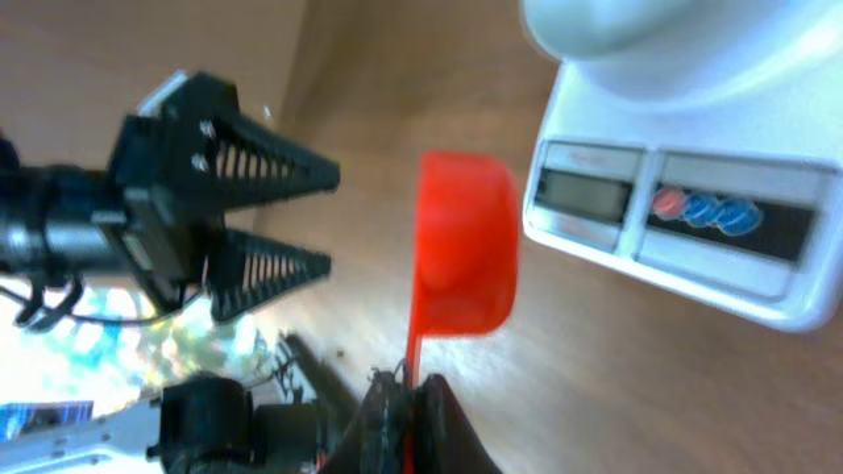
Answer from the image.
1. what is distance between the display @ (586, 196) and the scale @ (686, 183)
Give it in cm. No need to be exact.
It comes to 5 cm.
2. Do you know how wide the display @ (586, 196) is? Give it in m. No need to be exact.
Probably around 0.02 m.
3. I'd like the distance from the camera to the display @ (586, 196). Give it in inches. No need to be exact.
Roughly 10 in from the viewpoint.
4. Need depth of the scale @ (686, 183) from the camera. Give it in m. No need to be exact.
Estimated at 0.20 m.
